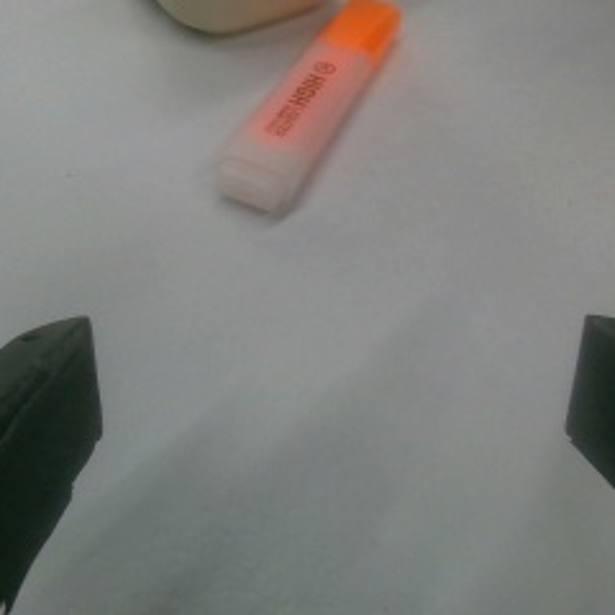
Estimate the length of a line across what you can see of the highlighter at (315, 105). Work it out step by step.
True size ≈ 2.3 cm
Edges: (285, 80), (338, 125)
Size in pixels = sqrt((338 - 285)^2 + (125 - 80)^2) = 70 px
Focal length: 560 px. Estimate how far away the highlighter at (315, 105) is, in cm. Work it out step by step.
Depth = focal length * true size / size in pixels = 560 * 2.3 / 70 = 18.4 cm
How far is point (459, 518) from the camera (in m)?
0.121
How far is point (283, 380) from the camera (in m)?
0.138
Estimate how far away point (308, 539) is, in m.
0.117
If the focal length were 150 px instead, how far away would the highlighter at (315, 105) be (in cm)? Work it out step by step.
Depth = focal length * true size / size in pixels = 150 * 2.3 / 70 = 4.9 cm
